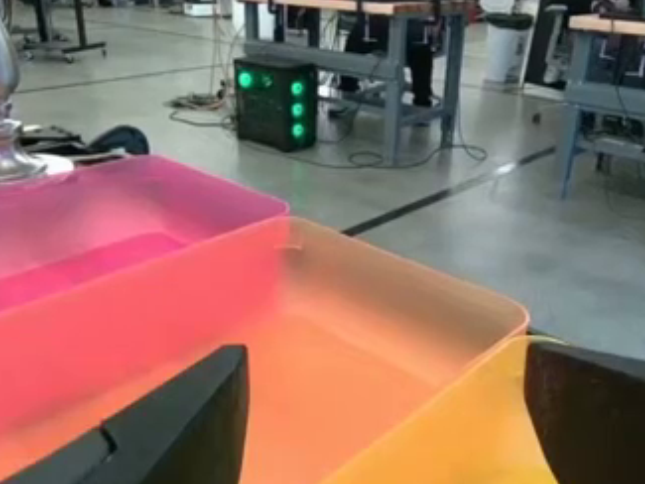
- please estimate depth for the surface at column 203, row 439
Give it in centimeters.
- Roughly 8.1 cm.
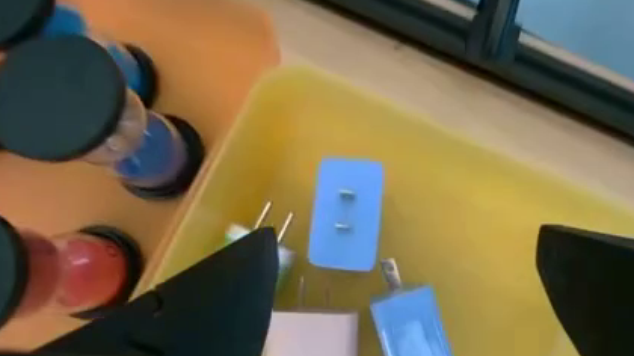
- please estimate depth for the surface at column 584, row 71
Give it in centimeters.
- Roughly 24.3 cm.
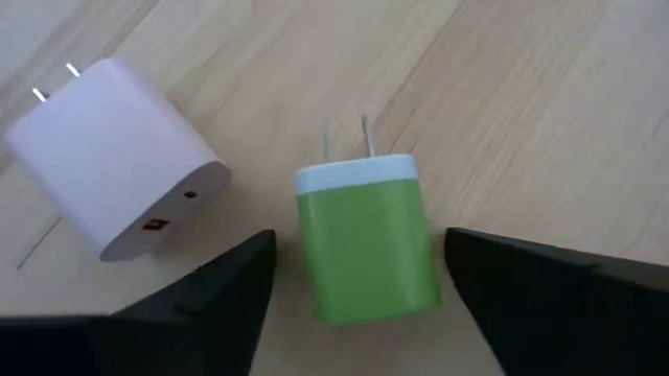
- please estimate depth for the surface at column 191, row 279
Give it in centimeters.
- Roughly 7.1 cm.
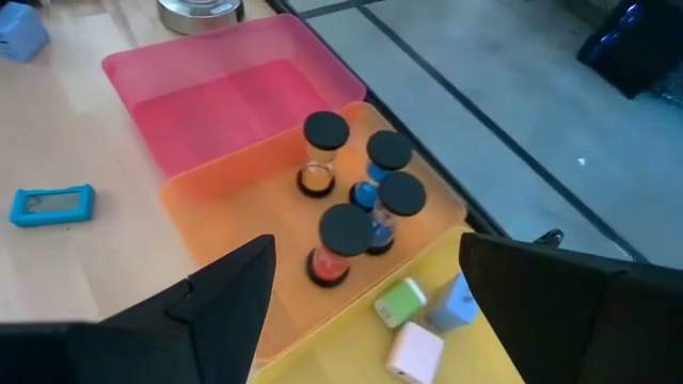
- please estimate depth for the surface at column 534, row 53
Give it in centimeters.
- Roughly 223.3 cm.
